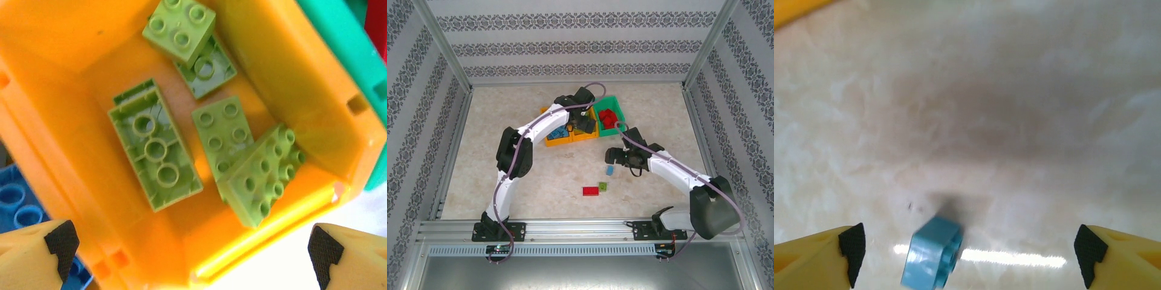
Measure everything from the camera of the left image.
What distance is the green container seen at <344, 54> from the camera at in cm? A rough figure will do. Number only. 9
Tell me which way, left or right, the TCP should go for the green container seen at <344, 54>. right
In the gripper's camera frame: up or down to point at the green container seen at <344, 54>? up
